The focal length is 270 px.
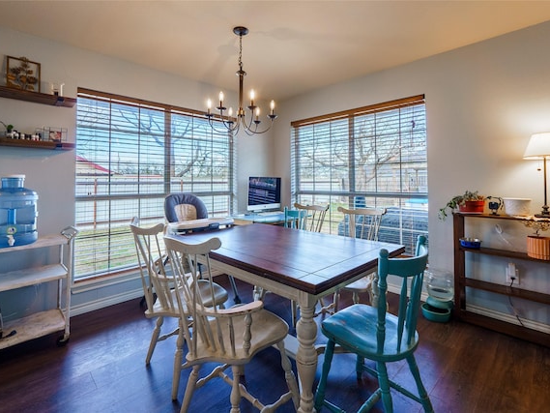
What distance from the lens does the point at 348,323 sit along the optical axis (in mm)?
1486

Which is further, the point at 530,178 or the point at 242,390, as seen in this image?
the point at 530,178

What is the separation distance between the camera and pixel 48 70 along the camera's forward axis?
8.22 feet

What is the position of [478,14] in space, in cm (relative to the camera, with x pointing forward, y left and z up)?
(218, -161, 151)

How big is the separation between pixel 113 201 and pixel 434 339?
3.34m

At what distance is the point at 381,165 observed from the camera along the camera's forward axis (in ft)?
10.9

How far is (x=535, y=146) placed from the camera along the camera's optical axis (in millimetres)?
2136

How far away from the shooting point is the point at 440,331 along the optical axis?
241 centimetres

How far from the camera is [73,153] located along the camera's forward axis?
8.72 ft

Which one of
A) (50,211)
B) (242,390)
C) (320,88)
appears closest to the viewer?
(242,390)

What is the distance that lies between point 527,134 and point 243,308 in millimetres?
2802

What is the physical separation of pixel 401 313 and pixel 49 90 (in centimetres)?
329

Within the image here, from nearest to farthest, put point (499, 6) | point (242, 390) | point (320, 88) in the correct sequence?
point (242, 390), point (499, 6), point (320, 88)

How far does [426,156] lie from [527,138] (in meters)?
0.80

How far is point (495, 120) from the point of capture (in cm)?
254

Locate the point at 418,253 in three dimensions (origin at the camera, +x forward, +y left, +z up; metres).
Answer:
(1.50, -0.78, -0.26)

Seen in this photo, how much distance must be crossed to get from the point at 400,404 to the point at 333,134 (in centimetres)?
305

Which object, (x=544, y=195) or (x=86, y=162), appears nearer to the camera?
(x=544, y=195)

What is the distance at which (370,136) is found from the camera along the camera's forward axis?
134 inches

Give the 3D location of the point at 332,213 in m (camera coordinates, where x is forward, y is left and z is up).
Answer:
(3.82, -0.79, -0.09)

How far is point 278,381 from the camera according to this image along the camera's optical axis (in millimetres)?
1793

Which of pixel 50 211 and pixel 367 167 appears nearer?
pixel 50 211

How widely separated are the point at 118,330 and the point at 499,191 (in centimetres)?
364
